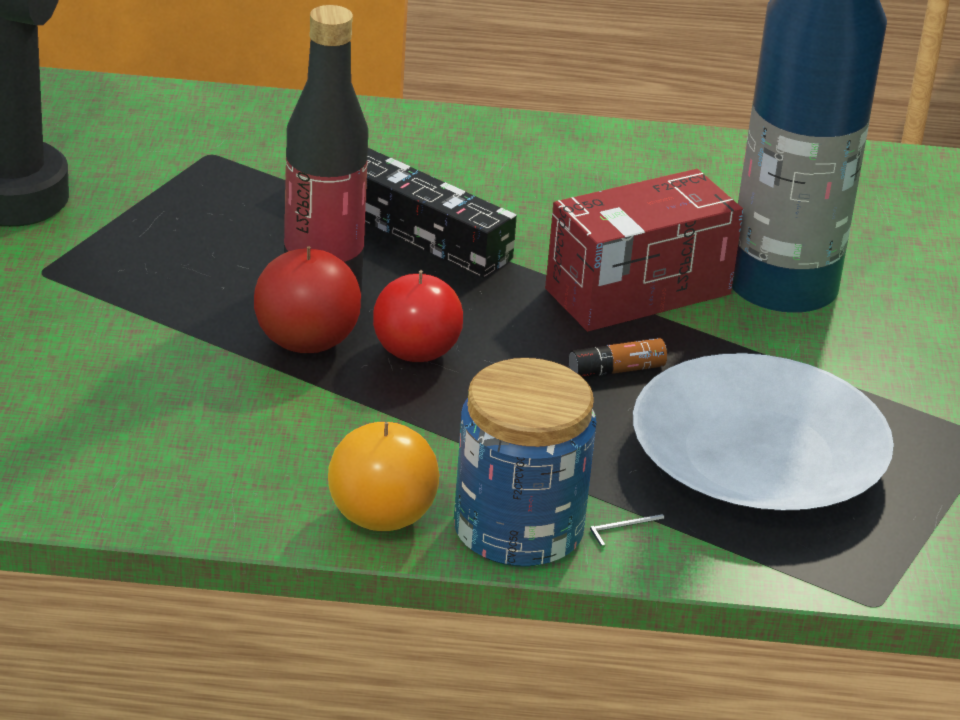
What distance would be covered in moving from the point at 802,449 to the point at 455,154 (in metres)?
0.467

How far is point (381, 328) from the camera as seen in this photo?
5.674ft

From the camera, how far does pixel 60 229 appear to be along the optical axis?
6.143 ft

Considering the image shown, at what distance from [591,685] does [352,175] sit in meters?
0.961

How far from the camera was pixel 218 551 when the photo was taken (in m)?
1.565

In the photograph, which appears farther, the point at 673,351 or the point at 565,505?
the point at 673,351

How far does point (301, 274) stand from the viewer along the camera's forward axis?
171.4cm

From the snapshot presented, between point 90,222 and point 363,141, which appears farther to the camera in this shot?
point 90,222

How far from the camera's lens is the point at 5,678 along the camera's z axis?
250.1 centimetres

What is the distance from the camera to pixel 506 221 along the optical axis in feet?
6.055

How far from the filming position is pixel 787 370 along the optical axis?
1.740m

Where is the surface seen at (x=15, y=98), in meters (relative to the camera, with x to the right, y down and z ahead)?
(-0.354, -0.199, 1.825)

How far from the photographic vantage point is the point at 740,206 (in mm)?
1812

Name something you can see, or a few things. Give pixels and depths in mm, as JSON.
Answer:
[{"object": "hex key", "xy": [621, 524], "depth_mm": 1610}, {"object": "battery", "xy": [618, 358], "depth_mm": 1746}]

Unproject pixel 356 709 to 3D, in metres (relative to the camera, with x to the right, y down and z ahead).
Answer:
(-0.129, 0.365, 2.497)

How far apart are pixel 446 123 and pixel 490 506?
1.931 ft

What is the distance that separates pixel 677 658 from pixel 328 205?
3.291 ft

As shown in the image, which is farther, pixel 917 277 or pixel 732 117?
pixel 732 117
